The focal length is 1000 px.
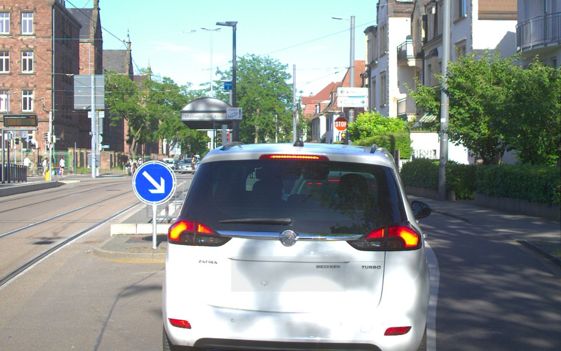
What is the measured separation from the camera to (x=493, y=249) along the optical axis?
17.5 metres

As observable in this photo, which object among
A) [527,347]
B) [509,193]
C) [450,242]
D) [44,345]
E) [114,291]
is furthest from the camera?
[509,193]

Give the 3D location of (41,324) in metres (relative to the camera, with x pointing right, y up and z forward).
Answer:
(-2.20, -1.40, 9.28)

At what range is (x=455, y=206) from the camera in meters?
31.0

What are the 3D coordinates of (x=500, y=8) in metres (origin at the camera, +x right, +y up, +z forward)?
(11.01, 8.03, 49.62)

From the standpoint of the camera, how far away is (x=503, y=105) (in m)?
29.9

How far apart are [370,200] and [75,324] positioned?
4051 millimetres

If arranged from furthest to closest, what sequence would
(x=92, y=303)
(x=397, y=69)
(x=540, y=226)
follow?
(x=397, y=69) → (x=540, y=226) → (x=92, y=303)

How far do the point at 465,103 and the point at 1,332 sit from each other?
2775 cm

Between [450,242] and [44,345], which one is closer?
[44,345]

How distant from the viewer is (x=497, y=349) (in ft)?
27.4

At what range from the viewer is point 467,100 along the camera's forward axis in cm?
3462

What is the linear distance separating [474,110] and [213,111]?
9.39m

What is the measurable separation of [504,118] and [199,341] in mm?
25490

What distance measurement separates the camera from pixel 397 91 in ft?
220

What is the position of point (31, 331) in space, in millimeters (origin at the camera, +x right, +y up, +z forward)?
(-2184, -1398, 8830)

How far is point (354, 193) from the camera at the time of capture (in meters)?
6.42

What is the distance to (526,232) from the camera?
2142cm

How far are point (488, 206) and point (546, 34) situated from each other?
1126cm

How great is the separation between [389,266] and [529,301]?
5.62m

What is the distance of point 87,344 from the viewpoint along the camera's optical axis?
822 centimetres

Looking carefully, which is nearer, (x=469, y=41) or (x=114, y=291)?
(x=114, y=291)

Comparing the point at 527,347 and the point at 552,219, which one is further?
the point at 552,219
